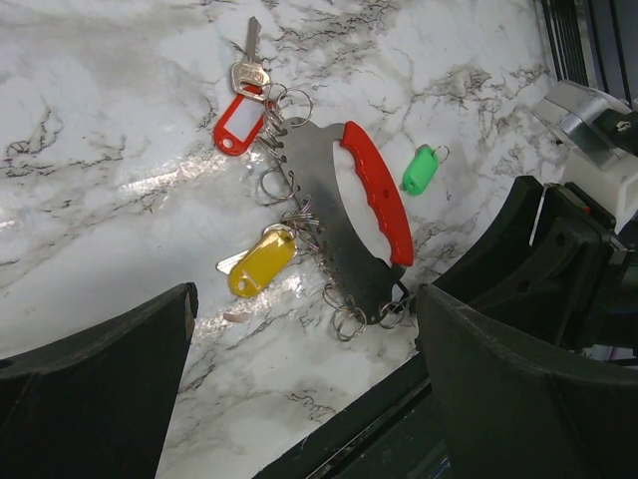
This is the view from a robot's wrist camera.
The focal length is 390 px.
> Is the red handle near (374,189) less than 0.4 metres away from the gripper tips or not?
yes
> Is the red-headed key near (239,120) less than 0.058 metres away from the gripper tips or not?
no
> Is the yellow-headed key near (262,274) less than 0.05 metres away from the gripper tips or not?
no
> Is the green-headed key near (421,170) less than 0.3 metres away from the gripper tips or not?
yes
